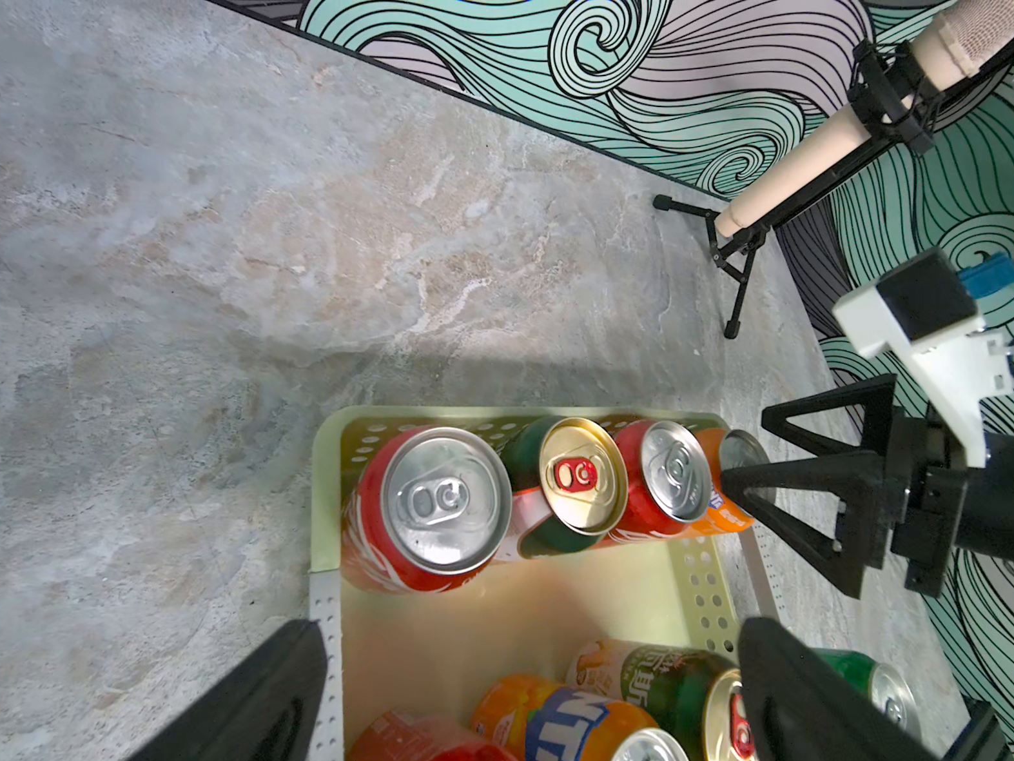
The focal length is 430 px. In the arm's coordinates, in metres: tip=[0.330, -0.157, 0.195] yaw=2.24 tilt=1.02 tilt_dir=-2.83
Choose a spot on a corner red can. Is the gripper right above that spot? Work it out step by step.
Corner red can: at (434, 502)
Spot straight below the gripper: (366, 632)
Error right in the image ≈ -0.002 m
Error up in the image ≈ 0.042 m
Image right, in the arm's axes = (cos(yaw), sin(yaw)) = (cos(2.24), sin(2.24)) = (-0.620, 0.784)
Image up, in the arm's axes = (-sin(yaw), cos(yaw)) = (-0.784, -0.620)
Move = error right * image right + error up * image up = -0.002 * (-0.620, 0.784) + 0.042 * (-0.784, -0.620) = (-0.032, -0.028) m
New position = tip + move = (0.330, -0.157) + (-0.032, -0.028) = (0.298, -0.185) m
Distance to move = sqrt((-0.032)^2 + (-0.028)^2) = 0.043 m
Lined up (within 0.02 m)? 0.043 >= 0.02, so no
